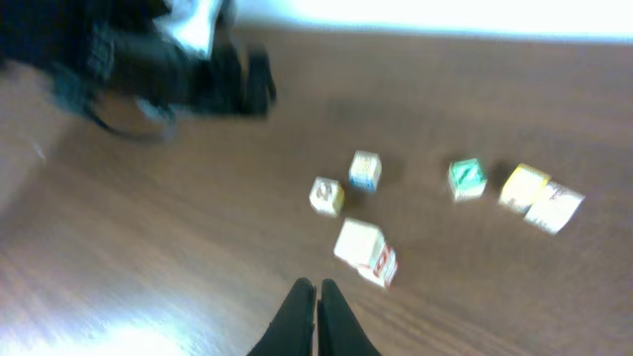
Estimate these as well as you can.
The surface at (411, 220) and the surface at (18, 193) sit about 815 millimeters from each other.
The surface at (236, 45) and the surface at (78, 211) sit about 441 millimeters from each other.
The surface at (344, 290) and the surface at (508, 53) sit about 385 millimeters from each other.
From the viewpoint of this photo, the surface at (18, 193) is 687 millimeters away.
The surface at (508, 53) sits 437 millimeters from the camera.
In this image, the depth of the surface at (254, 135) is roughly 527 millimeters.
